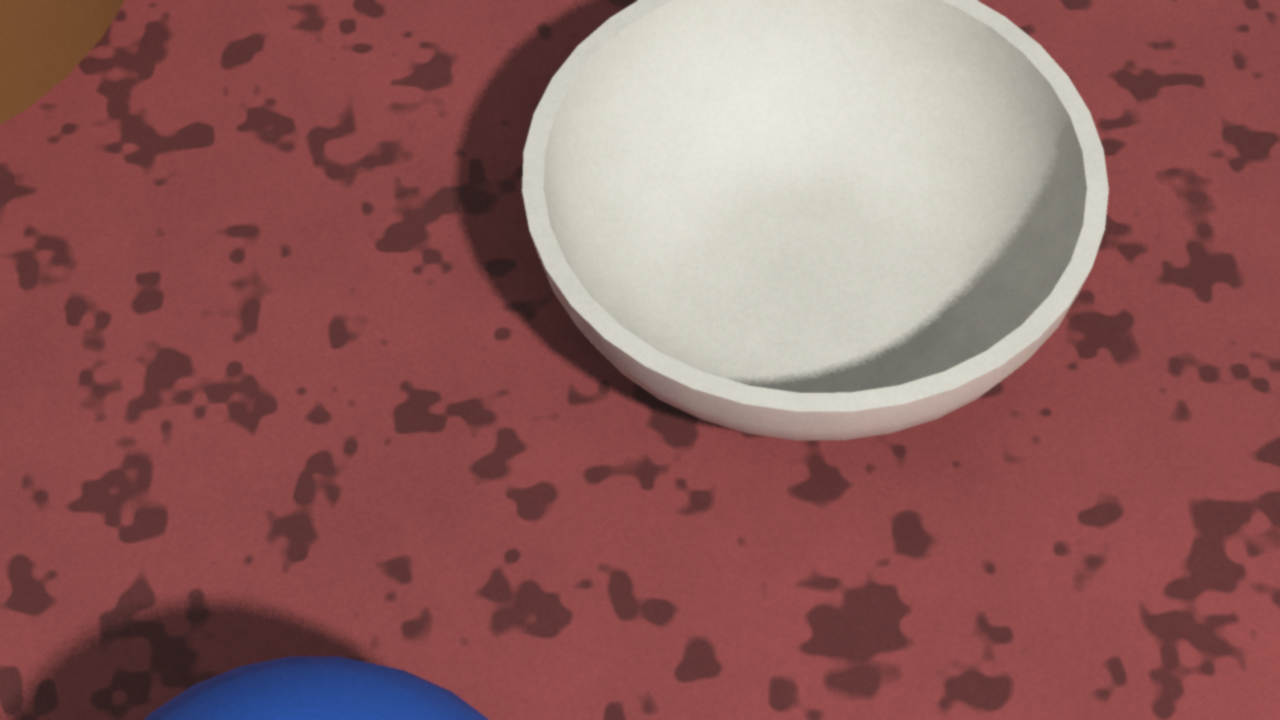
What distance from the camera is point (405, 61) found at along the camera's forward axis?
1.347 ft

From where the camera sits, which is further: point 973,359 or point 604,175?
point 604,175

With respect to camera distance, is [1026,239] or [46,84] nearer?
[1026,239]

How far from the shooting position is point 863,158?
39.1 cm

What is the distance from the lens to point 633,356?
34.2 centimetres

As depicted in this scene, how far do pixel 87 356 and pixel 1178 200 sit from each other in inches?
6.54

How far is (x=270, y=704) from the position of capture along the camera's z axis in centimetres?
28.0

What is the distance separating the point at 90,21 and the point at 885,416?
152 millimetres

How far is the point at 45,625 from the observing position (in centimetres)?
35.2

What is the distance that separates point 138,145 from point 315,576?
0.085m

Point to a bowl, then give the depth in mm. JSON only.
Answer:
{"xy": [814, 206], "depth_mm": 388}

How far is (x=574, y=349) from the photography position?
378 millimetres

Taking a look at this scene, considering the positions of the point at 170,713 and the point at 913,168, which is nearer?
the point at 170,713

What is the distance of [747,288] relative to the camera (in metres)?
0.379

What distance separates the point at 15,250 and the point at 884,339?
0.132 meters

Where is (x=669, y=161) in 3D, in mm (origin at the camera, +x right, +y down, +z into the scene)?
(4, -30, 388)

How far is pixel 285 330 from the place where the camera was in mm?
380

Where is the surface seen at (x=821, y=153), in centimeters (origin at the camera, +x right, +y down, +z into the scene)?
(2.8, -3.2, 39.2)
